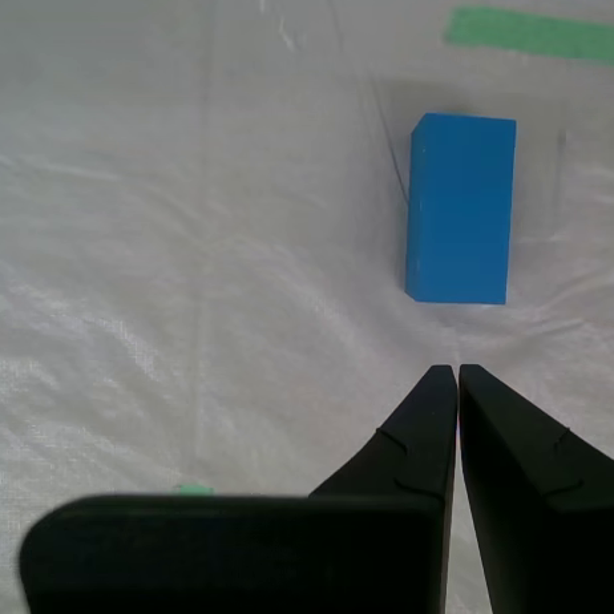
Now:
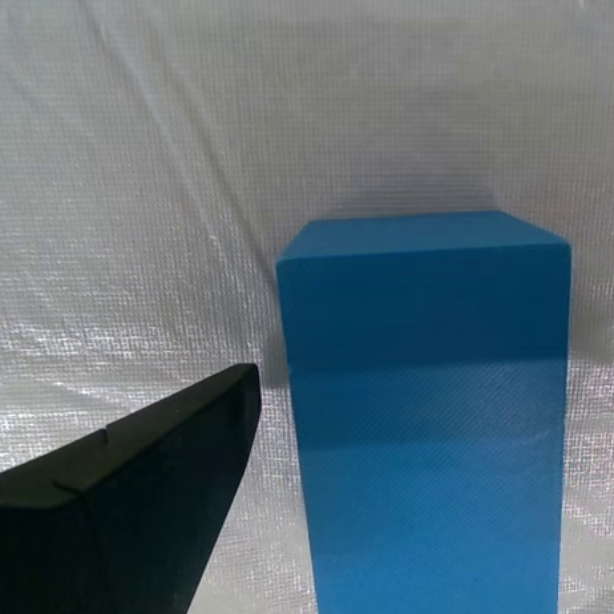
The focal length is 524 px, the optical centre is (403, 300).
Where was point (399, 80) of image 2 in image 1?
[455, 79]
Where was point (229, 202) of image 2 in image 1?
[384, 117]
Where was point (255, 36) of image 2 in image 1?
[404, 56]
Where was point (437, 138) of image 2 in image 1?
[467, 103]
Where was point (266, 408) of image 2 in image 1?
[383, 211]
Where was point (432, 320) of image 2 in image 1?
[471, 140]
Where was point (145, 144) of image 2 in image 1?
[356, 89]
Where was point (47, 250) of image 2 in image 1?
[307, 126]
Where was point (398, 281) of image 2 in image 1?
[461, 125]
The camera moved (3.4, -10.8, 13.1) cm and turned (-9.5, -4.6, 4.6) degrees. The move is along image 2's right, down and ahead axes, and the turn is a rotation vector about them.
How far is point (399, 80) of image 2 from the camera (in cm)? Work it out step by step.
Match in image 1: (455, 79)
Lens distortion: small
Corrected for the turn = (455, 79) rotated by (9.5, 4.6, -4.6) degrees = (481, -41)
Parallax in y = -41 − 80 = -121 px
Pixels from centre = -41 − 300 = -341 px
Depth = (focal length × move down − pixels from centre × move ahead) ÷ parallax = (524 × (-10.8) − (-341) × 13.1) ÷ (-121) = (-5659.2 − (-4467.1)) ÷ (-121) = -1192.1 ÷ (-121) = 9.9 cm
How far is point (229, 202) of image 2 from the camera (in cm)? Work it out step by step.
Match in image 1: (384, 117)
Lens distortion: small
Corrected for the turn = (384, 117) rotated by (9.5, 4.6, -4.6) degrees = (407, 13)
Parallax in y = 13 − 202 = -189 px
Pixels from centre = 13 − 300 = -287 px
Depth = (focal length × move down − pixels from centre × move ahead) ÷ parallax = (524 × (-10.8) − (-287) × 13.1) ÷ (-189) = (-5659.2 − (-3759.7)) ÷ (-189) = -1899.5 ÷ (-189) = 10.1 cm
